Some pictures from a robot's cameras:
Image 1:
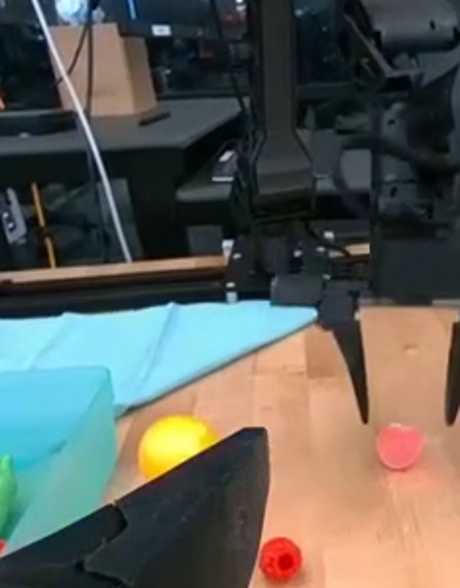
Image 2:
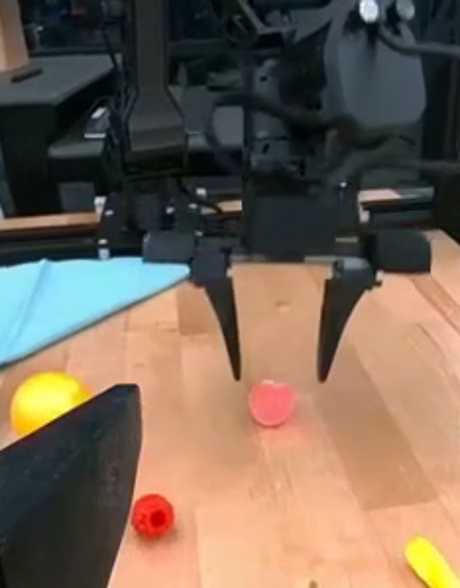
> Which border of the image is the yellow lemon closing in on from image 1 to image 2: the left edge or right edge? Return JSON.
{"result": "left edge"}
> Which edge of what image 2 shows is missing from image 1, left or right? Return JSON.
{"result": "right"}
